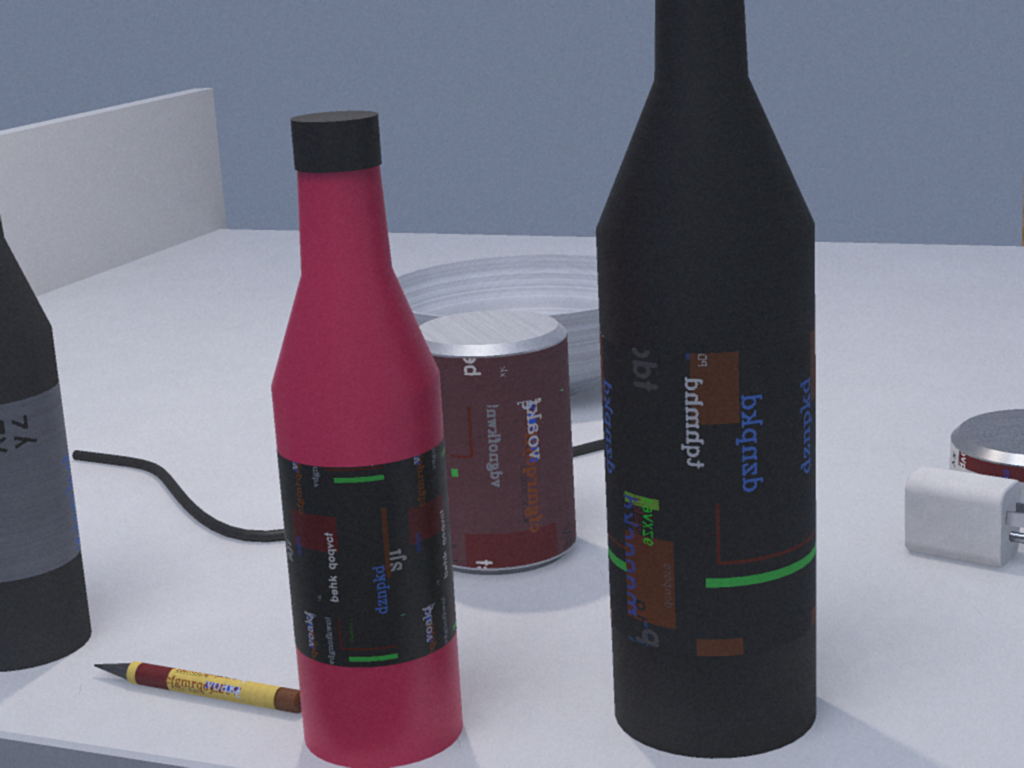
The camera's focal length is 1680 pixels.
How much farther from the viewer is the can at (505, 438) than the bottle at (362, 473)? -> ~7.1 in
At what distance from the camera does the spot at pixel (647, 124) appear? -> ~22.4 in
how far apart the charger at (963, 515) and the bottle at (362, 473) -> ~12.2 in
